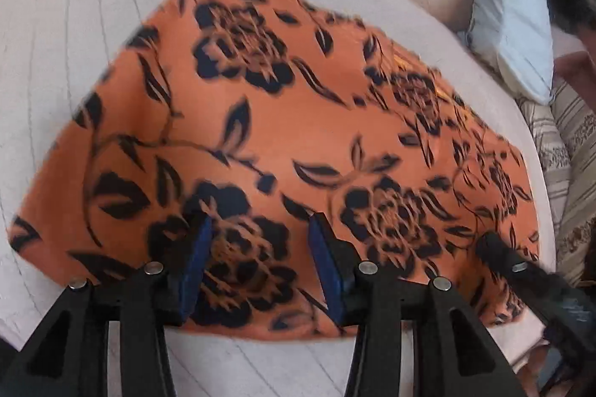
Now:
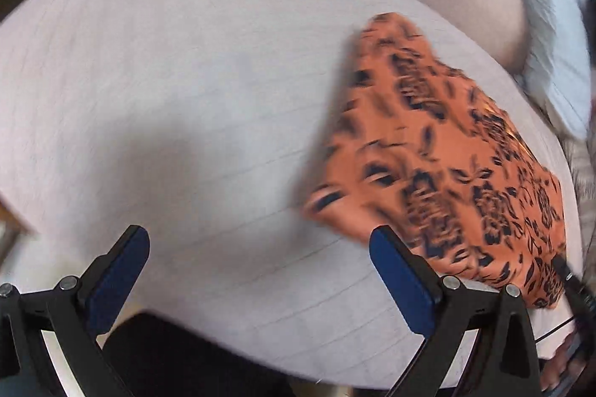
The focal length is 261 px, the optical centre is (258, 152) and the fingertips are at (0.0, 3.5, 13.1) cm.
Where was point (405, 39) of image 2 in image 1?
out of view
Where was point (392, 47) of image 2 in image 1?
out of view
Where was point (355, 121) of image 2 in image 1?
[93, 103]
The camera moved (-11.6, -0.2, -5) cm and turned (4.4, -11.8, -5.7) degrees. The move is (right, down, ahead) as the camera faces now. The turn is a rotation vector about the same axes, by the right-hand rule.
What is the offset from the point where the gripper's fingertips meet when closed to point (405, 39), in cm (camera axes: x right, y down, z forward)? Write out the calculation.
Same point in image 1: out of view, so can't triangulate
Depth by eye ≈ 22.3 cm
Right of the camera ≈ 15.5 cm
Down from the camera ≈ -11.9 cm
From the fingertips = (right, down, depth) − fingertips = (15.5, -11.9, 22.3) − (0.0, 3.5, 13.1) = (15.5, -15.4, 9.2) cm
Between the fingers? no
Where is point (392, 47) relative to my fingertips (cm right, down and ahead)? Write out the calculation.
Same point in image 1: out of view, so can't triangulate
Depth by eye ≈ 21.2 cm
Right of the camera ≈ 13.0 cm
Down from the camera ≈ -10.1 cm
From the fingertips = (right, down, depth) − fingertips = (13.0, -10.1, 21.2) − (0.0, 3.5, 13.1) = (13.0, -13.6, 8.1) cm
Between the fingers? no
